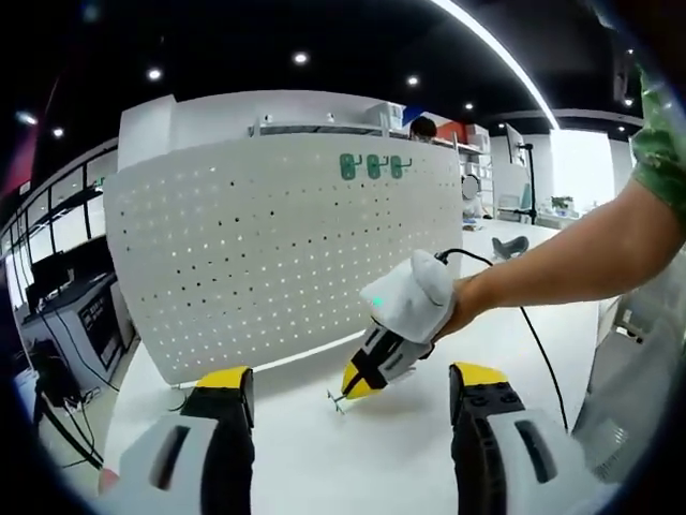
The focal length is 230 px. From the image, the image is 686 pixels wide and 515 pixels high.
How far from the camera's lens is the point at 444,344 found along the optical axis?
0.371 m

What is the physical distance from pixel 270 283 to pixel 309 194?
0.479 feet

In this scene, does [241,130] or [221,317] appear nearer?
[221,317]

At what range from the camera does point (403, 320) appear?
0.183 m

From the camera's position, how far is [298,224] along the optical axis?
0.329m

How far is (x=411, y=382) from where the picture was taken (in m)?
0.300

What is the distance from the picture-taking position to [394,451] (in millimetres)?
192

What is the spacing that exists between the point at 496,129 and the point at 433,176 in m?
5.667

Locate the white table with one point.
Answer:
(323, 461)

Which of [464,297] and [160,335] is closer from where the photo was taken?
[464,297]

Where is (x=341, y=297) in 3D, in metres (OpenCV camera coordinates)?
(-0.013, 0.061, 0.395)

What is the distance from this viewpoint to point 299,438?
22.0cm

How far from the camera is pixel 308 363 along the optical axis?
0.366 m

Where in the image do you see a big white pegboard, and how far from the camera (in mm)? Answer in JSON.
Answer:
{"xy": [289, 246], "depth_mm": 330}

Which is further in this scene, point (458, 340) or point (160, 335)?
point (458, 340)

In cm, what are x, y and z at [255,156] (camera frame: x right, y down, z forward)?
(-13.0, -14.9, 27.3)

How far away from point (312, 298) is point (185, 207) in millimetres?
244

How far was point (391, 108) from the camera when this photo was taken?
2449mm

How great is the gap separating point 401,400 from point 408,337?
148 mm
